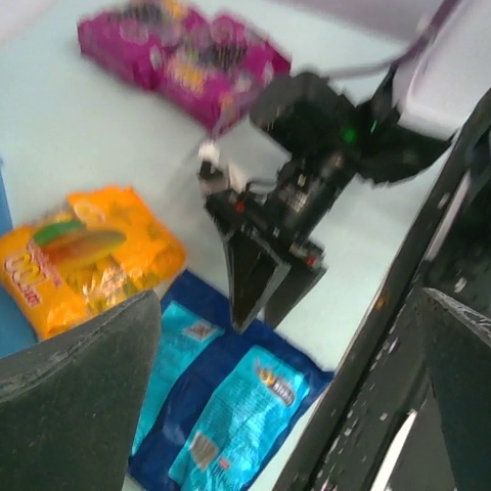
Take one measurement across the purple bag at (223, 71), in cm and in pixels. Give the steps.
Actual span ~ 15.3 cm
Edge pixels: (190, 115), (254, 32)
Apparent span = sqrt((254 - 190)**2 + (115 - 32)**2) = 105 px
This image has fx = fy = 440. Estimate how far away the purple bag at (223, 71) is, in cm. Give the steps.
Distance from the camera = focal length * actual span / apparent span = 440 * 15.3 / 105 = 64.1 cm
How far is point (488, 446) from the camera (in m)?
0.096
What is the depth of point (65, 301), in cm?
42.8
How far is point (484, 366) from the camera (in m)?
0.098
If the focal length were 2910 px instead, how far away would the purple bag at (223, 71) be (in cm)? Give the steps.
Distance from the camera = focal length * actual span / apparent span = 2910 * 15.3 / 105 = 424.0 cm
